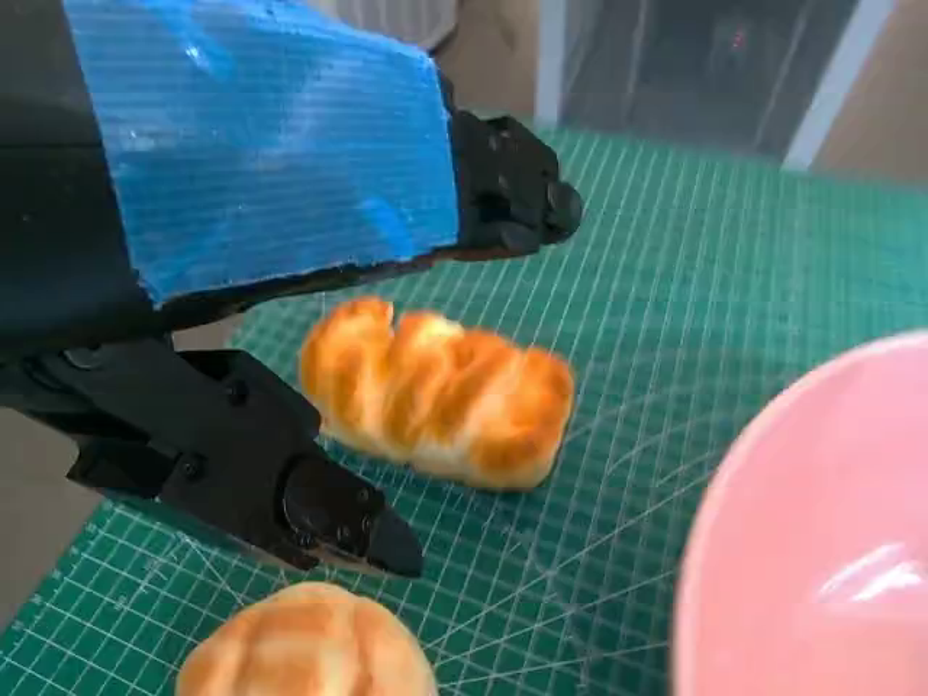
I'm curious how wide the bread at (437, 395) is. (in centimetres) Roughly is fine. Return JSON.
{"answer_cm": 6}

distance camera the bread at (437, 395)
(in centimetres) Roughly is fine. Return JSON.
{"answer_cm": 21}

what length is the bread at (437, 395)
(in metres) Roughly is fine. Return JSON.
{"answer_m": 0.11}

